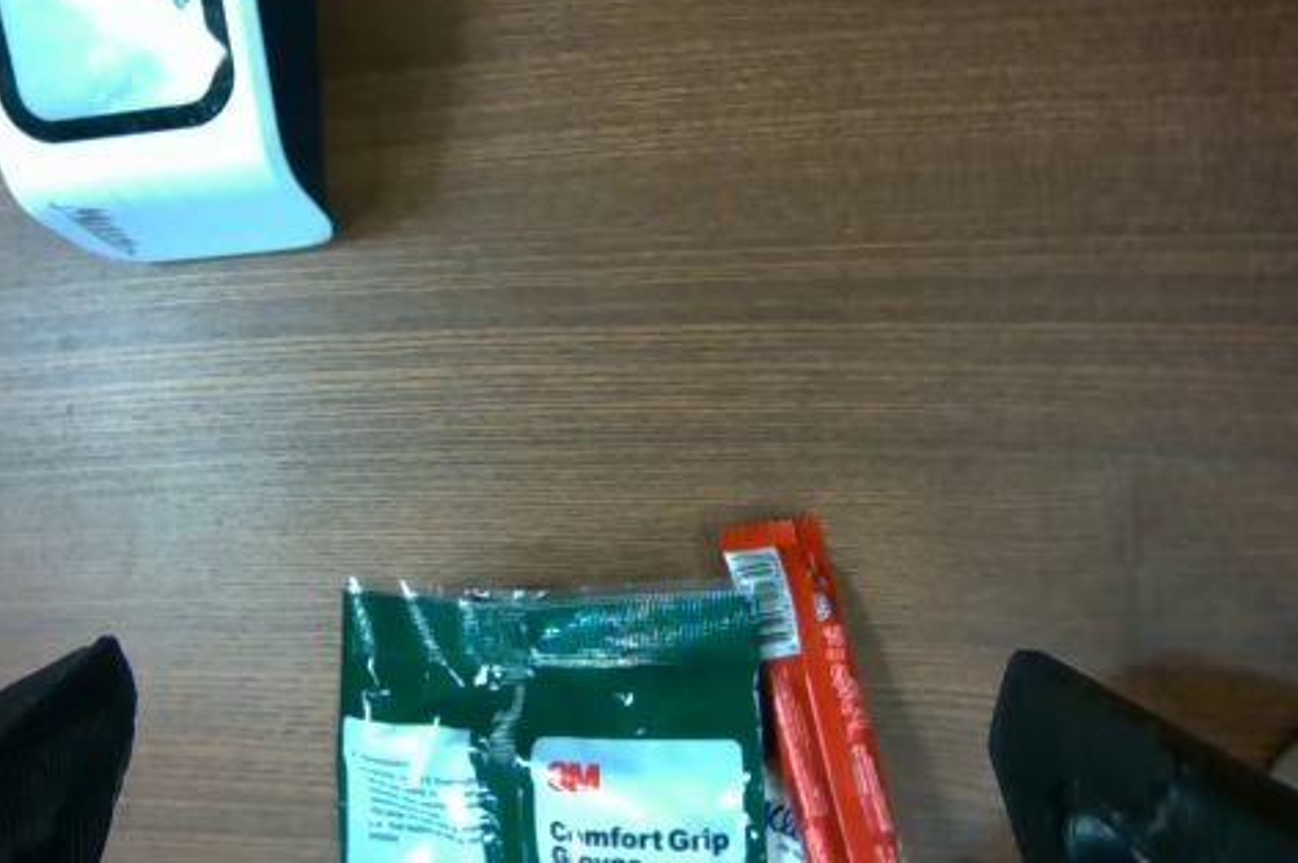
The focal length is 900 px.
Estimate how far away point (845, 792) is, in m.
0.248
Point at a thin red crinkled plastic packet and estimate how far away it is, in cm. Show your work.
Location: (776, 551)
Endpoints: (770, 707), (855, 684)
Span in pixels = sqrt((855 - 770)**2 + (707 - 684)**2) = 88 px
Real span ~ 2.6 cm
Distance from the camera = focal length * real span / span in pixels = 900 * 2.6 / 88 = 26.6 cm
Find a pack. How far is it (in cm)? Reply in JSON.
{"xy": [551, 710], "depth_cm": 26.0}
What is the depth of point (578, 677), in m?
0.261
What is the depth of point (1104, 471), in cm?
27.0
